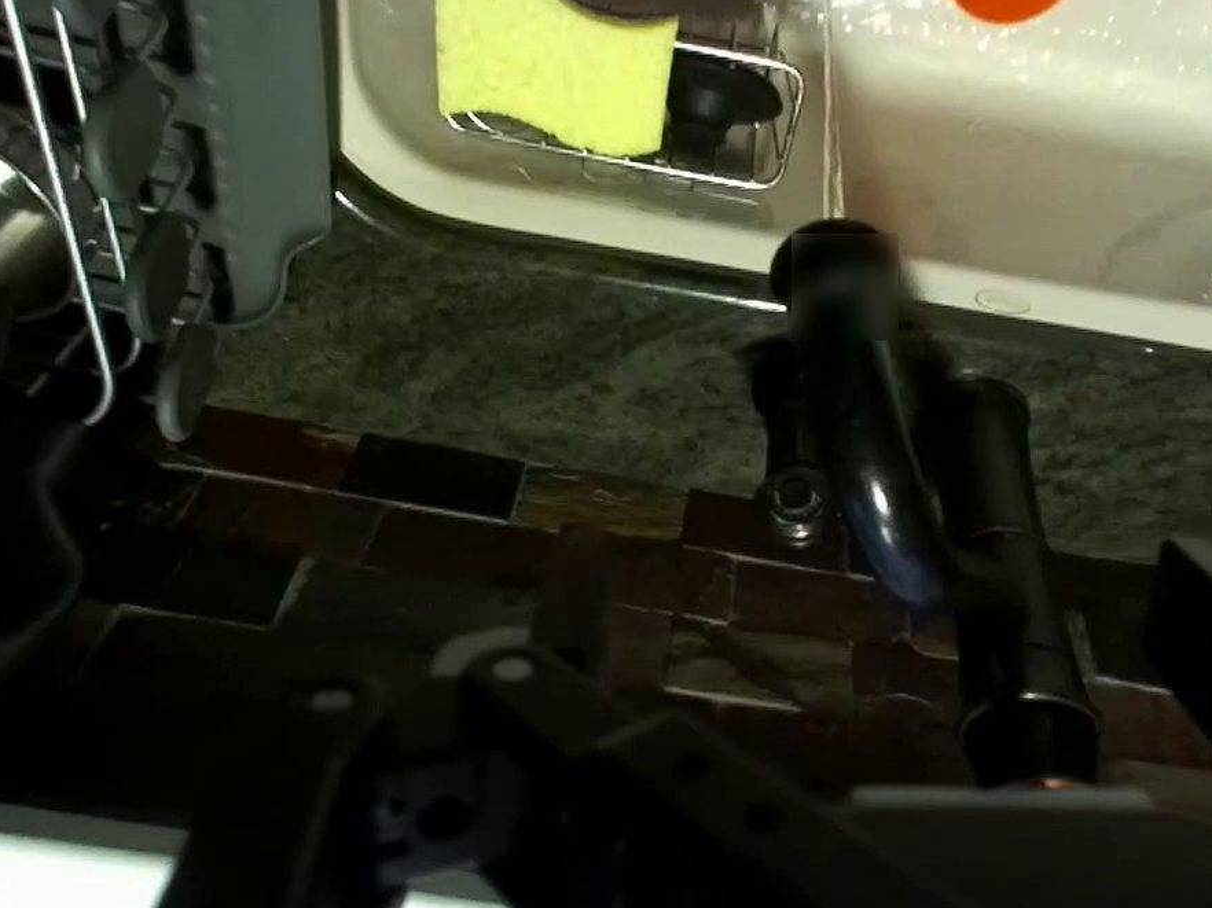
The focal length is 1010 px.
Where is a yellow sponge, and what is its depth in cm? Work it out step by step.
Location: (558, 66)
Edge pixels: (436, 30), (665, 89)
Apparent size = sqrt((665 - 436)^2 + (89 - 30)^2) = 236 px
Actual size: about 11.3 cm
Distance from the camera = focal length * actual size / apparent size = 1010 * 11.3 / 236 = 48.4 cm
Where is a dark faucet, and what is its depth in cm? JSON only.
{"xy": [881, 437], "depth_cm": 24.4}
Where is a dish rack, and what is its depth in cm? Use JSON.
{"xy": [76, 18], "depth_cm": 30.3}
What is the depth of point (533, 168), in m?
0.53
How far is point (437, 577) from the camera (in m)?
0.54
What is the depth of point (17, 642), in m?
0.43
